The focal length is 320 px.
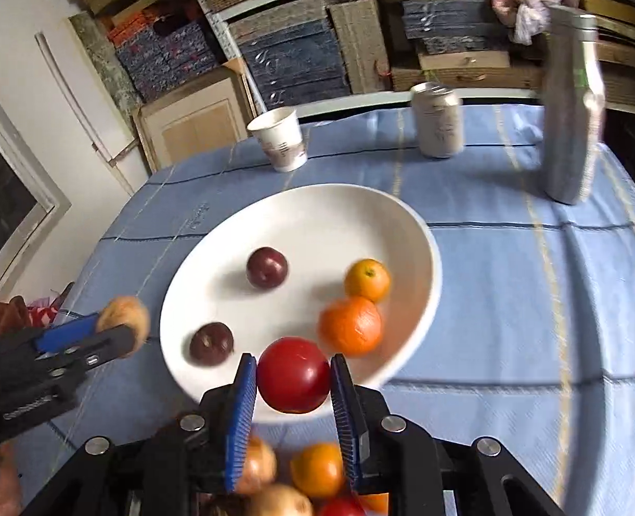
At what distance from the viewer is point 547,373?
7.08 inches

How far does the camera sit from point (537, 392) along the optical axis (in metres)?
0.174

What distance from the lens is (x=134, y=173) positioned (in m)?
1.414

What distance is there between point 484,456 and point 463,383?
0.163 meters

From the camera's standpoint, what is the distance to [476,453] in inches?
2.32

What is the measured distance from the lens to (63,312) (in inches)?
15.97

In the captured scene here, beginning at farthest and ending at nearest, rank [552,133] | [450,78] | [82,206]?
[82,206], [450,78], [552,133]

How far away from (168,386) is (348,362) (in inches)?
7.03

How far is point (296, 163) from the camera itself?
0.468 metres

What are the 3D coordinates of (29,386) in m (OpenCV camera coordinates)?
(-0.125, 0.054, 0.088)

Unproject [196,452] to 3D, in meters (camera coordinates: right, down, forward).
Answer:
(-0.028, 0.046, 0.062)

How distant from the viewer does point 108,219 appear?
1.288 m

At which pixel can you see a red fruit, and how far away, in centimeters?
(294, 374), 11.0 centimeters

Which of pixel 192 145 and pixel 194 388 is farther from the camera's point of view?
pixel 192 145

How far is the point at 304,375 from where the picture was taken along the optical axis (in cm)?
11.0

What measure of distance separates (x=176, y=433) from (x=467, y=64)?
4.275ft

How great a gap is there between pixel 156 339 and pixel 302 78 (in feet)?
3.945
